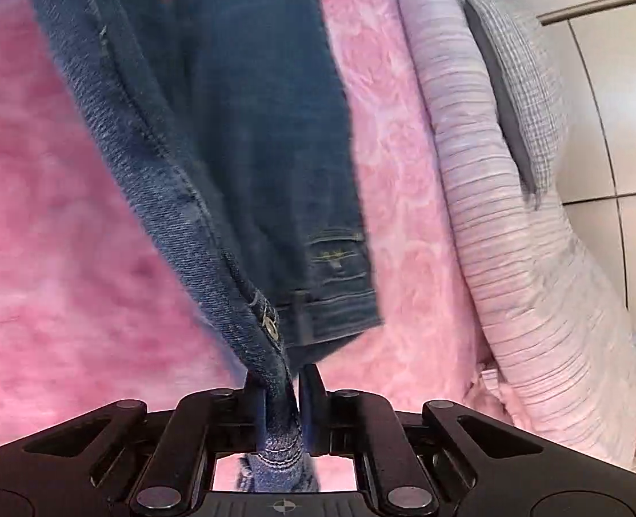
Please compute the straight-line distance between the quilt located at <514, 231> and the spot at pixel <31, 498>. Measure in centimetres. 65.7
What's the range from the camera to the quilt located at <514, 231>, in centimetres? 60.1
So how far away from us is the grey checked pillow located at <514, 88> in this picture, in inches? 25.4
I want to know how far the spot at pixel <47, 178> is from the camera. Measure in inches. 8.6
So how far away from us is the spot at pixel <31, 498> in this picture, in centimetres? 4.6
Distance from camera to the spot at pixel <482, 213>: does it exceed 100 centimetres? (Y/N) N.
